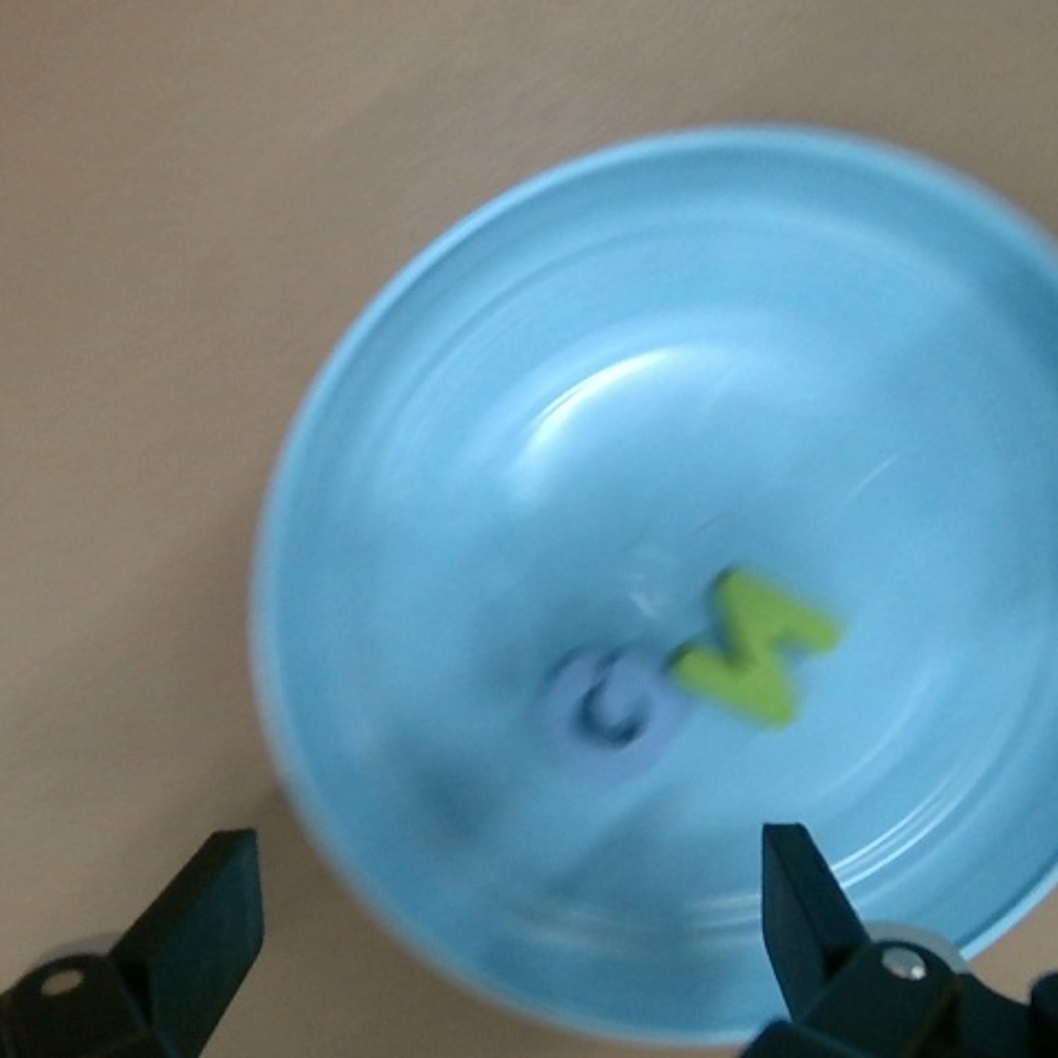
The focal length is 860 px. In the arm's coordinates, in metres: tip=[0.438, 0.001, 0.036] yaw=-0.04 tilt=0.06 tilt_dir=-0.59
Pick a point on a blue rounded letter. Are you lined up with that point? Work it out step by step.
Blue rounded letter: pixel (611, 697)
Spot straight below the gripper: (511, 764)
Offset right in the picture ≈ 0.023 m
Offset up in the picture ≈ 0.016 m
Picture right, in the arm's axes = (cos(yaw), sin(yaw)) = (cos(-0.04), sin(-0.04)) = (0.999, -0.040)
Picture up, in the arm's axes = (-sin(yaw), cos(yaw)) = (0.040, 0.999)
Move = offset right × picture right + offset up × picture up = 0.023 × (0.999, -0.040) + 0.016 × (0.040, 0.999) = (0.024, 0.015) m
Goal = tip + move = (0.438, 0.001) + (0.024, 0.015) = (0.462, 0.016) m
Length of the move = √(0.024² + 0.015²) = 0.028 m
Lined up (within 0.02 m)? 0.028 ≥ 0.02, so no
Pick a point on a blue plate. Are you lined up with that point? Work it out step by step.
Blue plate: pixel (516, 373)
Spot straight below the gripper: (511, 764)
Offset right in the picture ≈ 0.003 m
Offset up in the picture ≈ 0.090 m
Picture right, in the arm's axes = (cos(yaw), sin(yaw)) = (cos(-0.04), sin(-0.04)) = (0.999, -0.040)
Picture up, in the arm's axes = (-sin(yaw), cos(yaw)) = (0.040, 0.999)
Move = offset right × picture right + offset up × picture up = 0.003 × (0.999, -0.040) + 0.090 × (0.040, 0.999) = (0.007, 0.090) m
Goal = tip + move = (0.438, 0.001) + (0.007, 0.090) = (0.445, 0.091) m
Length of the move = √(0.007² + 0.090²) = 0.090 m
Lined up (within 0.02 m)? 0.090 ≥ 0.02, so no
